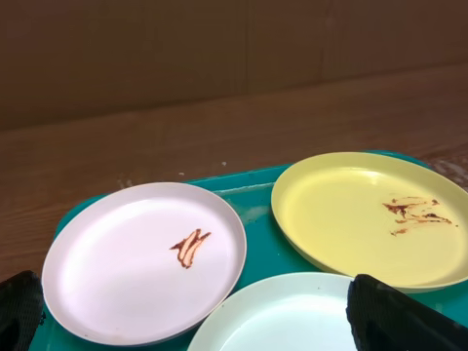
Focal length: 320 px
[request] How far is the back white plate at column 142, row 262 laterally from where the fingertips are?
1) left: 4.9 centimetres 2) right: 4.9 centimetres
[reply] 1
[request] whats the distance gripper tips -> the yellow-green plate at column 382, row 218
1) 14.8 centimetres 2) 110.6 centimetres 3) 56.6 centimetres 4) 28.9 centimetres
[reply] 4
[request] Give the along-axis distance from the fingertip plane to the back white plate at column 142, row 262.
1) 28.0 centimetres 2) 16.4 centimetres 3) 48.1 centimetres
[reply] 2
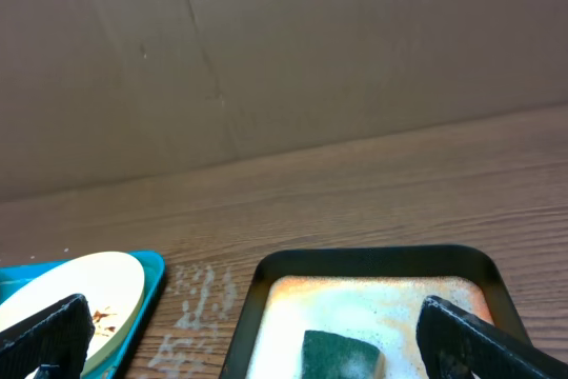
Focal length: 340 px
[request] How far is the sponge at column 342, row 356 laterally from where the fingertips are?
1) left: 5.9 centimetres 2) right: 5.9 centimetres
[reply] 2
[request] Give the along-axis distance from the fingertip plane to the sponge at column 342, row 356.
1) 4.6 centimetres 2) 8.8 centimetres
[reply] 2
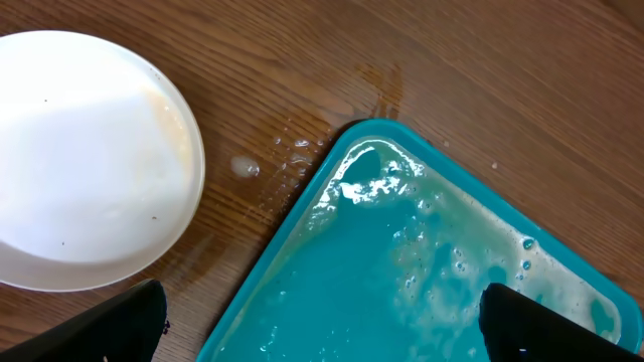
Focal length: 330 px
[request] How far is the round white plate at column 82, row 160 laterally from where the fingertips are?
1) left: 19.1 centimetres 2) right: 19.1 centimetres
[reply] 1
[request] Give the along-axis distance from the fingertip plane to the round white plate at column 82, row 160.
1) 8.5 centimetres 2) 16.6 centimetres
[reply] 2
